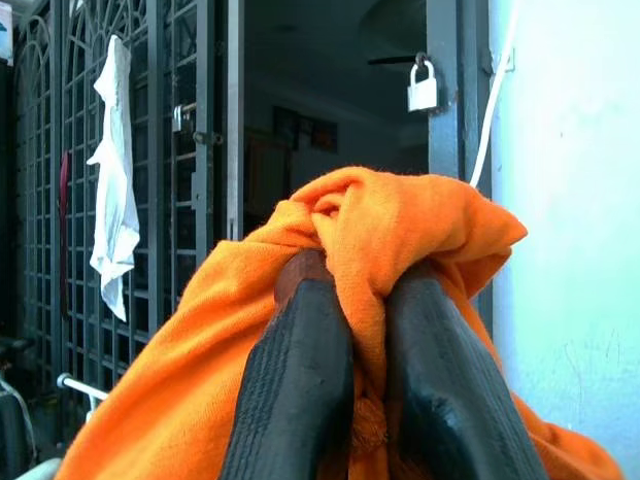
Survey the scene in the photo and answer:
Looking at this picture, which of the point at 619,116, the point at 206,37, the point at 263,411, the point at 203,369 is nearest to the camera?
the point at 263,411

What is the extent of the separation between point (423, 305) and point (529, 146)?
2.199 feet

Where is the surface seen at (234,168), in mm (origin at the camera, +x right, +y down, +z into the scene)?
(-245, -205, 1192)

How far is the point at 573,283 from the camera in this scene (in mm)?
601

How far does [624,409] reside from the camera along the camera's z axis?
0.564 metres

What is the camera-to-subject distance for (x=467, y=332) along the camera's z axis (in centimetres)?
6.3

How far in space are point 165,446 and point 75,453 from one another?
0.099ft

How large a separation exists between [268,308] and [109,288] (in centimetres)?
143.9

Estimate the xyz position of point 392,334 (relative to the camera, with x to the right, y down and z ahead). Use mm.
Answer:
(11, 15, 65)

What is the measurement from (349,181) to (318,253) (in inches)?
0.69

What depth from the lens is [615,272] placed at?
0.568 metres

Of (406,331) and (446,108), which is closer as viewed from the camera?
(406,331)

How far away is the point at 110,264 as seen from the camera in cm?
126.6

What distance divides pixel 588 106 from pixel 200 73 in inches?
37.60

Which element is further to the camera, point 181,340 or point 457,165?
point 457,165

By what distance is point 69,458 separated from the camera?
10.2cm

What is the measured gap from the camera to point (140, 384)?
3.81 inches

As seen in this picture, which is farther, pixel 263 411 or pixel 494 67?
pixel 494 67

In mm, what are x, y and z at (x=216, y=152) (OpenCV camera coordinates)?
(-291, -246, 1173)

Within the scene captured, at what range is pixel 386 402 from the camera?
0.218 ft

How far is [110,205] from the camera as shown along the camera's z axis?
114.8cm

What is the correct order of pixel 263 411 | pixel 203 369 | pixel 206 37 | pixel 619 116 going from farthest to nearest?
1. pixel 206 37
2. pixel 619 116
3. pixel 203 369
4. pixel 263 411

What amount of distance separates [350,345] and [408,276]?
0.056 feet
